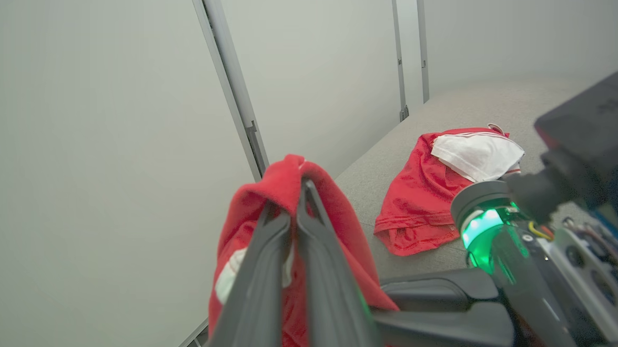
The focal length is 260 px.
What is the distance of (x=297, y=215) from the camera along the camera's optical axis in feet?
0.257

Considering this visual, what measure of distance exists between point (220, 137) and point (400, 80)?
1.178 metres

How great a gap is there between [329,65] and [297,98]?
0.222 m

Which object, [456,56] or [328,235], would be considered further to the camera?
[456,56]

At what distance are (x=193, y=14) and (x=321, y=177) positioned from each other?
0.655 m

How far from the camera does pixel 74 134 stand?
42.8 centimetres

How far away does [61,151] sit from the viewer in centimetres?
41.6

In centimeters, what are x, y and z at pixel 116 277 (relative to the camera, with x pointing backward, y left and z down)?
(-50.3, 39.3, 21.4)

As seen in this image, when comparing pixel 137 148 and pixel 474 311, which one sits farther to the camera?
pixel 137 148

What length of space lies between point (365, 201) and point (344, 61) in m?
0.729

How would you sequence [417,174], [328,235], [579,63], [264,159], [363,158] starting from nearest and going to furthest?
[328,235], [417,174], [363,158], [264,159], [579,63]

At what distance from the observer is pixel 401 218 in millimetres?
429

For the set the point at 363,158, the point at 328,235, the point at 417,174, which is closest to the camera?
the point at 328,235

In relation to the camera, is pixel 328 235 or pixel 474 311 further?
pixel 474 311

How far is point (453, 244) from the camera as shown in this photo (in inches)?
15.04

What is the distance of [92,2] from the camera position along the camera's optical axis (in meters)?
0.422

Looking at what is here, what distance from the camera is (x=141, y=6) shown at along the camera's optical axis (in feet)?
1.589

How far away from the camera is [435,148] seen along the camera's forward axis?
0.455 m

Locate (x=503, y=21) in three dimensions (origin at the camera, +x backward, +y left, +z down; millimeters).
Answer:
(-997, -774, -607)

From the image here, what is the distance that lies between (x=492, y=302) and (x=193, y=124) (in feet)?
2.068

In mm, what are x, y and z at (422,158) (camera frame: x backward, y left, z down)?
(-482, -210, -28)

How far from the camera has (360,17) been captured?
42.18 inches

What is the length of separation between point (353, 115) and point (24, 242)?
42.00 inches
